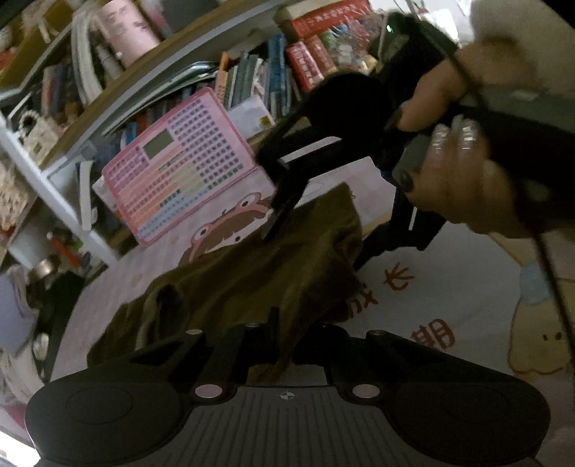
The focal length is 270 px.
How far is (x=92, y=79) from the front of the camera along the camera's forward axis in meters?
0.33

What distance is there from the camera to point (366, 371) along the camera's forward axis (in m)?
0.07

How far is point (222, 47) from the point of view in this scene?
511mm

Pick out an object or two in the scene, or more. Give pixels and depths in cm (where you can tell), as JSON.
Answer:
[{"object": "brown garment", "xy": [252, 284]}, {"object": "pink keyboard toy", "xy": [183, 169], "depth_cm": 50.1}, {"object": "crowded bookshelf", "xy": [252, 72], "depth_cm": 48.0}]

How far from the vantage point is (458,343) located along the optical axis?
150 millimetres

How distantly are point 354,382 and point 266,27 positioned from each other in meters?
0.73

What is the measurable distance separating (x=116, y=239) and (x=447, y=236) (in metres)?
0.69

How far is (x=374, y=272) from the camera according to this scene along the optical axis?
0.746 ft

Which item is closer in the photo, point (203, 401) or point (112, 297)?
point (203, 401)

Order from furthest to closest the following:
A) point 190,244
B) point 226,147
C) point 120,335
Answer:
1. point 226,147
2. point 190,244
3. point 120,335

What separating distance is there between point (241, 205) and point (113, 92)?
1.222 ft

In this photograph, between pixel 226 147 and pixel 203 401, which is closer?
pixel 203 401

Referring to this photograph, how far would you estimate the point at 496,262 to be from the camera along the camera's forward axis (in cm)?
16.9

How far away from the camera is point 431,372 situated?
0.06 metres

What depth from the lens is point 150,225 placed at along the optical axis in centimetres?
51.9

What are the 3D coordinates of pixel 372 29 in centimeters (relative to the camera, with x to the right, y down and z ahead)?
(17.9, -46.3, 40.8)

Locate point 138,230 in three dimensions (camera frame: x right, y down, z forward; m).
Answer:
(-0.327, -0.037, 0.519)

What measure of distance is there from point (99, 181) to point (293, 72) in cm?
50.3
